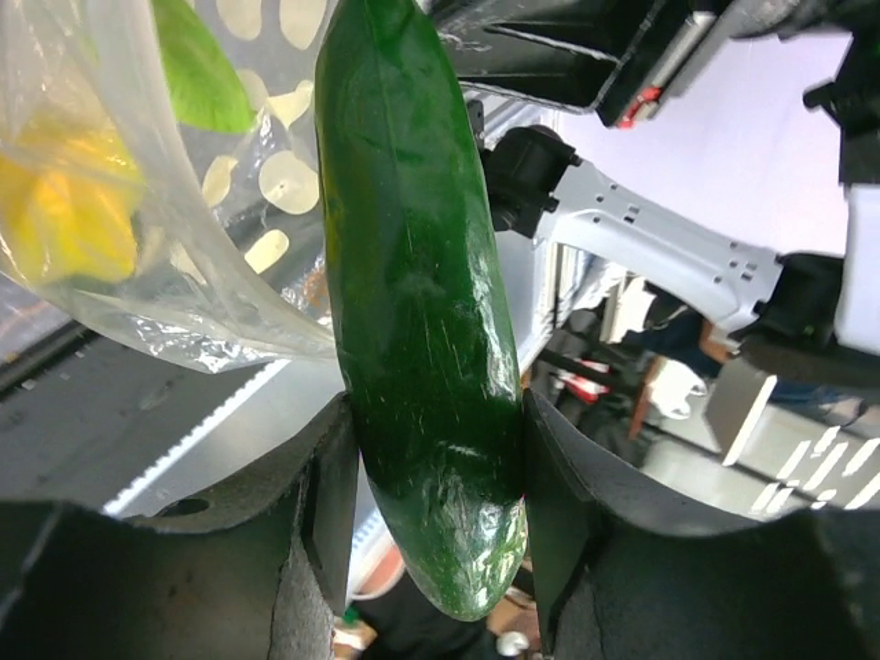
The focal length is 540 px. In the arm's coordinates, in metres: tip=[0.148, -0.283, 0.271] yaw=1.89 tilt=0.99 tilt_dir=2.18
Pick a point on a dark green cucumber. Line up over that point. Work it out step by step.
Dark green cucumber: at (426, 347)
Where the gripper would land: (14, 196)
Gap right in the picture ≈ -0.017 m (measured in the arm's xy plane; from this camera angle, the point appears right of the landing spot)
Gap up in the picture ≈ 0.033 m (measured in the arm's xy plane; from this camera angle, the point appears below the landing spot)
Picture right, in the arm's axes = (cos(yaw), sin(yaw)) = (cos(1.89), sin(1.89)) = (-0.314, 0.949)
Picture up, in the arm's axes = (-sin(yaw), cos(yaw)) = (-0.949, -0.314)
Move = gap right * picture right + gap up * picture up = -0.017 * (-0.314, 0.949) + 0.033 * (-0.949, -0.314) = (-0.026, -0.026) m
New position = tip + move = (0.148, -0.283) + (-0.026, -0.026) = (0.122, -0.309) m
Length of the move = sqrt((-0.026)^2 + (-0.026)^2) = 0.037 m
Lined up to begin with (within 0.02 m)? 0.037 >= 0.02, so no
